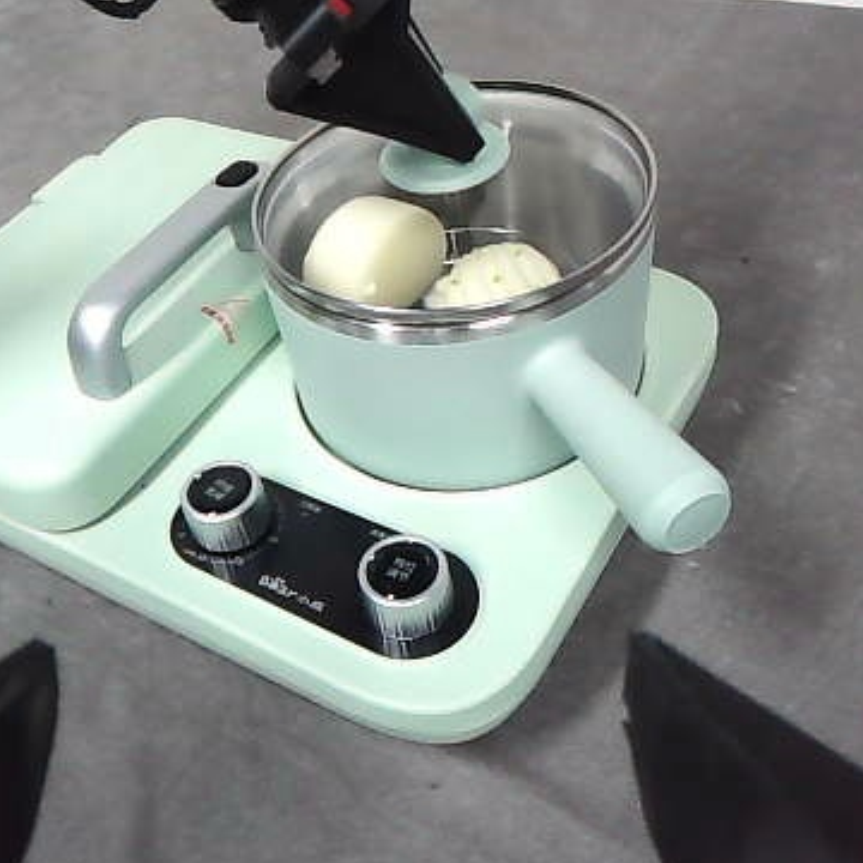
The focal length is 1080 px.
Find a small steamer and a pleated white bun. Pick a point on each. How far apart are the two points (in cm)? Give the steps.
Small steamer: pixel (449, 406), depth ≈ 39.5 cm
Pleated white bun: pixel (490, 274), depth ≈ 42.0 cm
Gap across the image ≈ 5.5 cm
Depth gap = 42.0 − 39.5 = 2.5 cm
Total distance = √(gap across the image² + depth gap²) = √(5.5² + 2.5²) = 6.0 cm
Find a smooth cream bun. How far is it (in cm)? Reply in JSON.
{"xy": [370, 250], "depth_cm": 44.0}
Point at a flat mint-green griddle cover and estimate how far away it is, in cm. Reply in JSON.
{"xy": [17, 355], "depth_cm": 48.5}
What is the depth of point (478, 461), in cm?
41.6
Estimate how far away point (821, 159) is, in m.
0.632
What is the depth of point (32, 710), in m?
0.113
